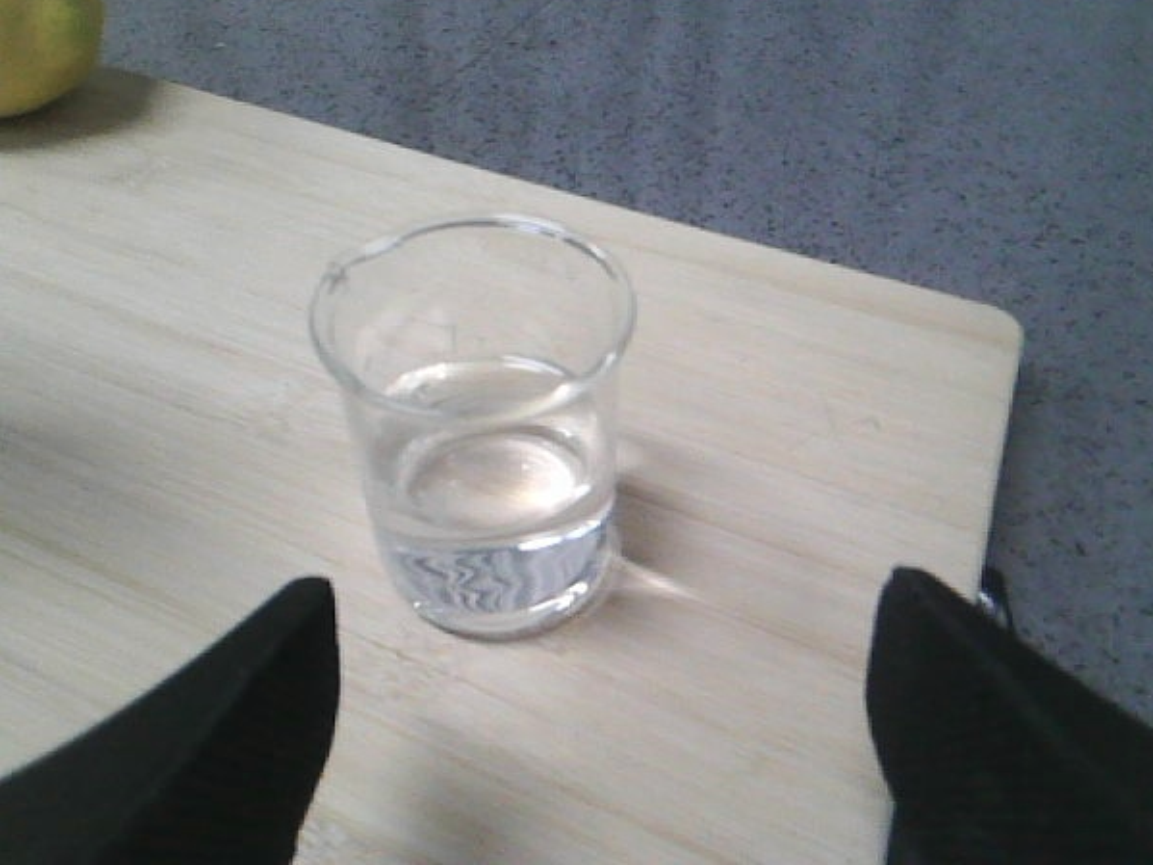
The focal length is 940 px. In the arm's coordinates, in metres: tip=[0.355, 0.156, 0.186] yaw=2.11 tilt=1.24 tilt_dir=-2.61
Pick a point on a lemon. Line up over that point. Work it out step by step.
Lemon: at (49, 6)
Going straight down, the gripper lands at: (622, 817)
Offset right in the image ≈ -0.155 m
Offset up in the image ≈ 0.203 m
Image right, in the arm's axes = (cos(yaw), sin(yaw)) = (cos(2.11), sin(2.11)) = (-0.513, 0.858)
Image up, in the arm's axes = (-sin(yaw), cos(yaw)) = (-0.858, -0.513)
Move = offset right · image right + offset up · image up = -0.155 · (-0.513, 0.858) + 0.203 · (-0.858, -0.513) = (-0.095, -0.237) m
New position = tip + move = (0.355, 0.156) + (-0.095, -0.237) = (0.260, -0.081) m
Distance to move = √((-0.095)² + (-0.237)²) = 0.255 m
Lined up before moving (within 0.02 m)? 0.255 ≥ 0.02, so no
